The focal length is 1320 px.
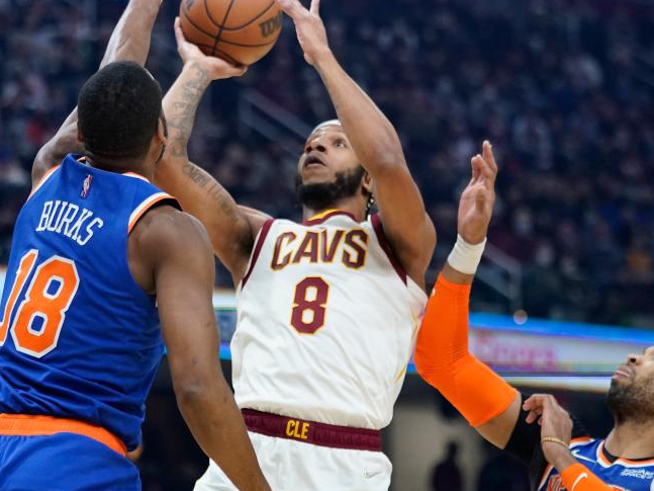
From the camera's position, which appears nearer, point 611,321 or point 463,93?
point 611,321

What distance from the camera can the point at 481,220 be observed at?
4.76 meters

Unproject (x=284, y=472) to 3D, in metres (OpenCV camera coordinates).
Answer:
(-0.14, 0.77, 4.51)

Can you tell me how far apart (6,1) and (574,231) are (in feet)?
25.8

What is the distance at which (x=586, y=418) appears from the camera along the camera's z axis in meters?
15.6

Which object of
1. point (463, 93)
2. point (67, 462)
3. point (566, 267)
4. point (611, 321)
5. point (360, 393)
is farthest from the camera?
point (463, 93)

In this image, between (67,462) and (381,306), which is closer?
(67,462)

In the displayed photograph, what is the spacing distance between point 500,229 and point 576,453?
12.3 m

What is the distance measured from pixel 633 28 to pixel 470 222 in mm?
20852

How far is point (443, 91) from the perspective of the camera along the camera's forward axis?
2004cm

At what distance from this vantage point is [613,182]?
61.8 feet

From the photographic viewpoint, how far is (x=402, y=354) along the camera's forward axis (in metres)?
4.93

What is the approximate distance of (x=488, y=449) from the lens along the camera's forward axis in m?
16.3

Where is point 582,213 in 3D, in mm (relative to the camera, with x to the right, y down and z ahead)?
(3448, -436, 17878)

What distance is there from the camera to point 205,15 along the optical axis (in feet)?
16.8

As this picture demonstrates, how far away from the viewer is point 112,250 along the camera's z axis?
3.41 m

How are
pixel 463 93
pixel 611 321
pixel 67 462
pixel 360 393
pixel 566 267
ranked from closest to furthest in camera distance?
pixel 67 462, pixel 360 393, pixel 611 321, pixel 566 267, pixel 463 93

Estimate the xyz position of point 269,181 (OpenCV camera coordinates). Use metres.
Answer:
(-0.66, -0.73, 15.21)

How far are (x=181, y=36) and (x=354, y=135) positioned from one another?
0.85 metres

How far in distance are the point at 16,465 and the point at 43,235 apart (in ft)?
2.05

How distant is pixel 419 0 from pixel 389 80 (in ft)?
12.1

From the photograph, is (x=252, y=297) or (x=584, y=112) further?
(x=584, y=112)

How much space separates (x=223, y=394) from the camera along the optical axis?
11.0 feet
